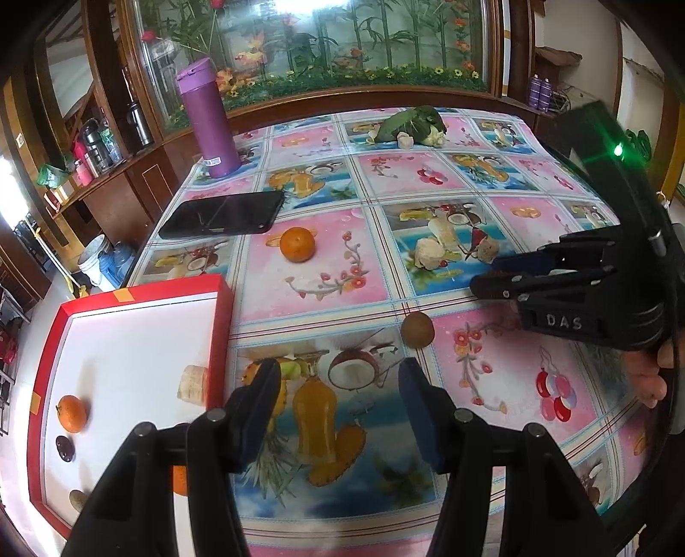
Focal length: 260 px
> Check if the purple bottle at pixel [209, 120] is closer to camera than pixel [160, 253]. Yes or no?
No.
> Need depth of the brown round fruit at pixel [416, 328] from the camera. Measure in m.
The camera is separated from the brown round fruit at pixel [416, 328] by 0.164 m.
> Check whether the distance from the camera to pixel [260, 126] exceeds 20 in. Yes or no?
Yes.
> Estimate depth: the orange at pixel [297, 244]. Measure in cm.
The camera is separated from the orange at pixel [297, 244] by 22.4 cm.
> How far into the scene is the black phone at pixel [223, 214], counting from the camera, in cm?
The black phone at pixel [223, 214] is at a depth of 29.0 cm.
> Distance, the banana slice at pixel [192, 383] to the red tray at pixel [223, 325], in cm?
The straight-line distance between the banana slice at pixel [192, 383] and the red tray at pixel [223, 325] is 5.5 cm.
